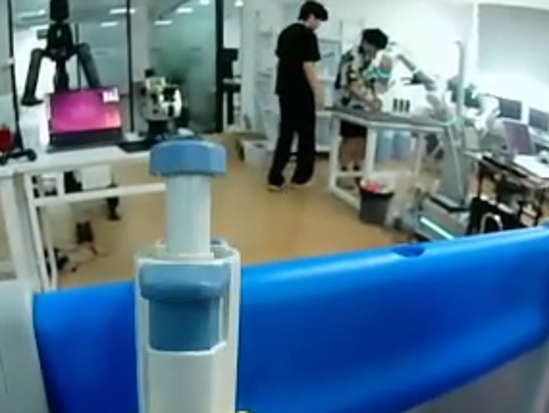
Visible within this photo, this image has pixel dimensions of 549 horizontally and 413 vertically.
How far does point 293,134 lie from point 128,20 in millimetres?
3228

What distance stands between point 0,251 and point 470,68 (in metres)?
6.482

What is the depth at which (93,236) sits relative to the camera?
2439 mm

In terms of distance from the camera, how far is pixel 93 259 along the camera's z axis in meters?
2.179

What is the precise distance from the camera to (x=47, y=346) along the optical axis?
0.308 feet

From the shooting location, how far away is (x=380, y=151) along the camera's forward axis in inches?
197.13

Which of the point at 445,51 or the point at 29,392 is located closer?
the point at 29,392

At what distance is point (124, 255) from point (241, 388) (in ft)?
7.579

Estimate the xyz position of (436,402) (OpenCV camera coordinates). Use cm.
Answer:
(20.1, 21.6, 41.6)

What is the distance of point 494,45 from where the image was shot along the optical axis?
5.161 metres

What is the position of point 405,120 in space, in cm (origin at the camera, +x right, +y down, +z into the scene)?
(109.3, -71.5, 321.2)

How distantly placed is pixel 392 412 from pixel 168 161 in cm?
13.0

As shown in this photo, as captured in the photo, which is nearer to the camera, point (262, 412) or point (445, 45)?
point (262, 412)

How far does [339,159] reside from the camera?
3.747m

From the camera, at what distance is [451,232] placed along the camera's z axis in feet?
8.277

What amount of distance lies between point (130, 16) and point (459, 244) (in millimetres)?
5779

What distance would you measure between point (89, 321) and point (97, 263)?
7.451 ft

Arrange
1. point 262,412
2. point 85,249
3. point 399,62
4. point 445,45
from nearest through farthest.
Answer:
point 262,412 < point 85,249 < point 399,62 < point 445,45

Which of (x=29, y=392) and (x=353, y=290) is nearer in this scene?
(x=29, y=392)

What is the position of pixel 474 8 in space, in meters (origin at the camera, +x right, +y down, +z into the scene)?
(3.292, -3.138, 5.363)

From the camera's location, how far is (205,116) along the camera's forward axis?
5.870m

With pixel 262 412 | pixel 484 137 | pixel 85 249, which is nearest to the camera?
pixel 262 412

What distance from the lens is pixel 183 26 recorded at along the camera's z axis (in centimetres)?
531.6
